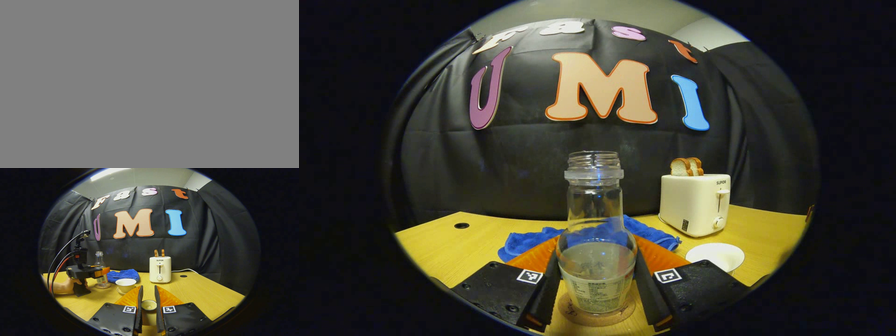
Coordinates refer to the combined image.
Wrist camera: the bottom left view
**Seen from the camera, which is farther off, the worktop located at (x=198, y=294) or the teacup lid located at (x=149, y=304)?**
worktop

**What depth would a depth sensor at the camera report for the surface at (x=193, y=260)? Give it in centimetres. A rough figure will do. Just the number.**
60

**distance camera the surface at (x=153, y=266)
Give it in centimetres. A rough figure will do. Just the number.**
42

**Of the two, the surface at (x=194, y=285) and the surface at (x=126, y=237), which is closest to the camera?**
surface at (x=194, y=285)

